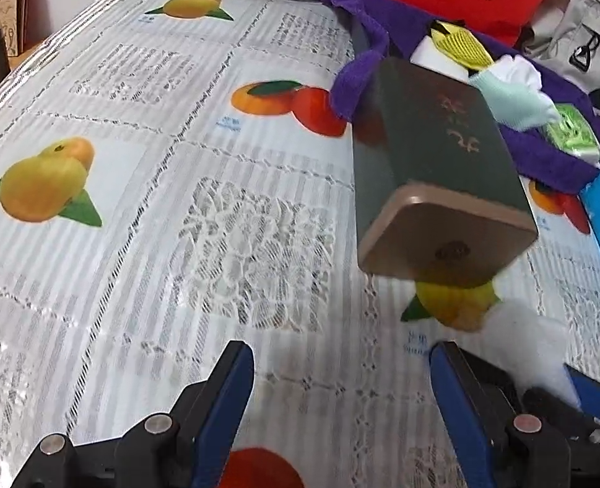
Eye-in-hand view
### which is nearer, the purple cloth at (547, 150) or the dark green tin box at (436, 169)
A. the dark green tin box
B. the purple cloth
A. the dark green tin box

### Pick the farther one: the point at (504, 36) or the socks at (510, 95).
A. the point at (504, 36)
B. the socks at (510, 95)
A. the point at (504, 36)

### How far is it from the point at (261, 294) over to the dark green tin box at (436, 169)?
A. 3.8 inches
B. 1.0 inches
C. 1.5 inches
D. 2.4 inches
A. 3.8 inches

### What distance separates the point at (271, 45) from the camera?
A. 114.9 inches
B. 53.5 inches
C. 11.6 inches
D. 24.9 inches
C. 11.6 inches

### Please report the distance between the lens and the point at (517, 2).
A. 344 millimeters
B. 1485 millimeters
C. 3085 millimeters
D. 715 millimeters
A. 344 millimeters

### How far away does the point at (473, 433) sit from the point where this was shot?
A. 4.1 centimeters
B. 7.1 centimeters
B. 7.1 centimeters

